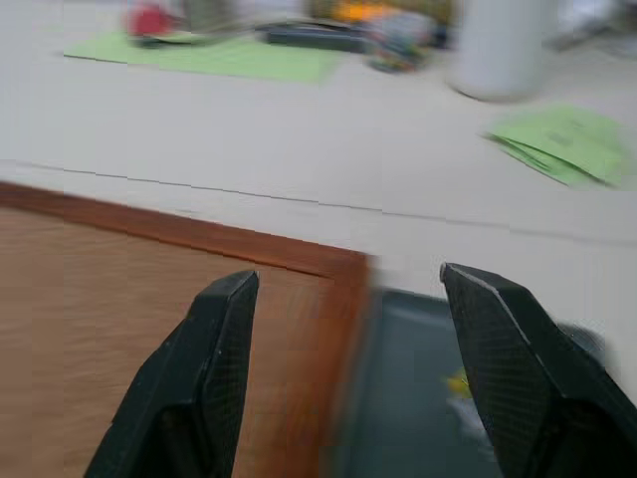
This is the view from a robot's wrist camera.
How far away from the viewer does the dark-grey tray at column 418, row 399 sit? A rough figure will do. Use a full sentence. -> The dark-grey tray at column 418, row 399 sits about 145 mm away.
How far away from the viewer does the point at column 165, row 14 sit? A rough figure will do. Tell me briefly. -> The point at column 165, row 14 sits about 459 mm away.
How far away from the viewer does the point at column 430, row 231 sit? A rough figure will do. Tell me briefly. -> The point at column 430, row 231 sits about 217 mm away.
How far away from the viewer does the point at column 561, row 355 sit? A rough figure will do. Tell me briefly. -> The point at column 561, row 355 sits about 62 mm away.
How far away from the viewer does the point at column 221, row 339 sit? A rough figure will do. Tell me briefly. -> The point at column 221, row 339 sits about 68 mm away.
How far away from the viewer does the point at column 73, row 288 sit? A rough figure will do. Tell me briefly. -> The point at column 73, row 288 sits about 174 mm away.
What is the depth value of the point at column 412, row 437? A rough figure will do. Tell me briefly. -> The point at column 412, row 437 sits about 135 mm away.
How far into the scene is the point at column 515, row 136, counting from the camera? A rough figure will do. Tell me briefly. -> Its depth is about 275 mm.
